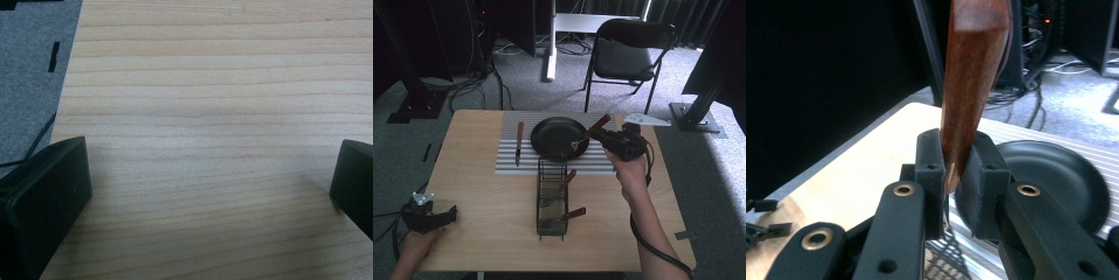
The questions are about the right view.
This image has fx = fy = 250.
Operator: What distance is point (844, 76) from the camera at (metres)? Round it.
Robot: ~1.2 m
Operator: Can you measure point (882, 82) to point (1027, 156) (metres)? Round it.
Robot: ~1.1 m
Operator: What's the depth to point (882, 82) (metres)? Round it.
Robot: ~1.3 m
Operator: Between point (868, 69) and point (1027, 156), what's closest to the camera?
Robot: Point (1027, 156)
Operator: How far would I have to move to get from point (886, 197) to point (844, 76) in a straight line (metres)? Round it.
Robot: ~1.2 m
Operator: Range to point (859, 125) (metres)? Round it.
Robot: ~1.3 m
